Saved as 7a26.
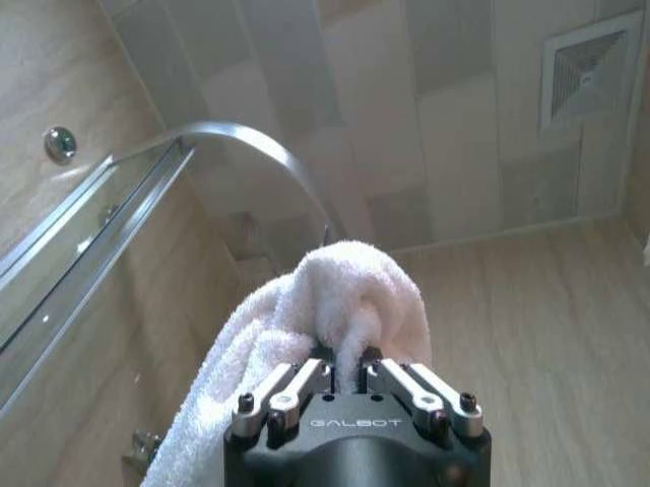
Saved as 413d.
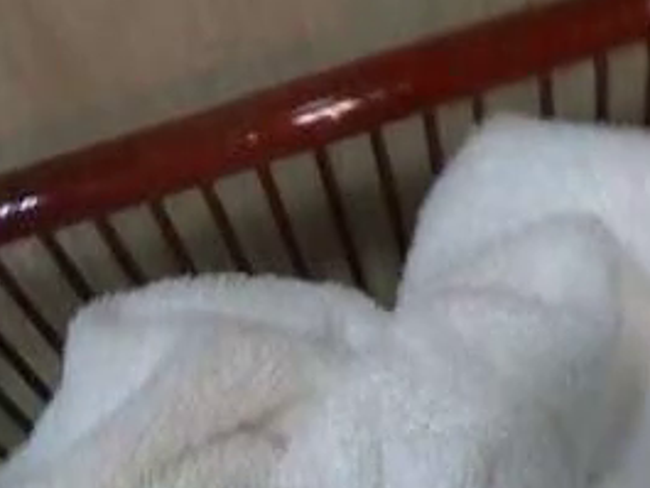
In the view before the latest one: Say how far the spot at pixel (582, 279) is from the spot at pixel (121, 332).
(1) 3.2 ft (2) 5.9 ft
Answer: (2) 5.9 ft
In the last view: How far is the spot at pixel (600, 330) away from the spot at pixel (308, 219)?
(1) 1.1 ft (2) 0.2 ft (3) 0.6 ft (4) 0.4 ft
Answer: (4) 0.4 ft
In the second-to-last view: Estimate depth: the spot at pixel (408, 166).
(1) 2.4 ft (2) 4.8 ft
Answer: (2) 4.8 ft
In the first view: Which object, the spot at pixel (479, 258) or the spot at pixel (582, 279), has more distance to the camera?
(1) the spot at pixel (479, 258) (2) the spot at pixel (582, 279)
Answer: (1) the spot at pixel (479, 258)
